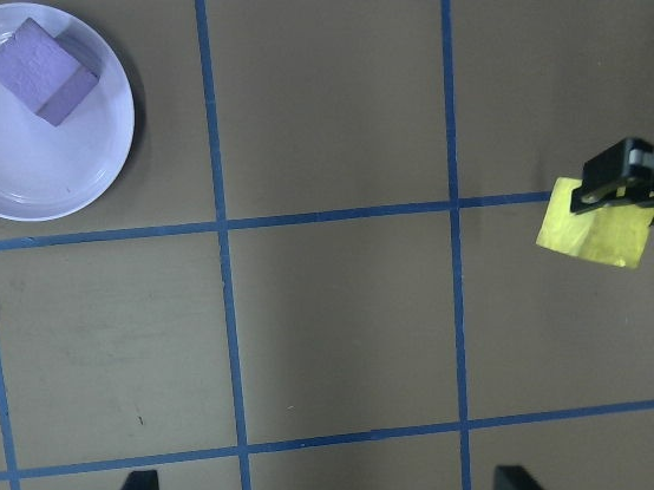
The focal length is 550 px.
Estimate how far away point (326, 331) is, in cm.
56.9
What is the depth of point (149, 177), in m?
0.544
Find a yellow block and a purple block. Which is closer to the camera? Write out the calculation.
Yellow block: pixel (608, 235), depth ≈ 42.4 cm
Purple block: pixel (31, 64), depth ≈ 46.9 cm
Depths: 42.4 < 46.9
Answer: yellow block
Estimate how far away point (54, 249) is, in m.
0.545
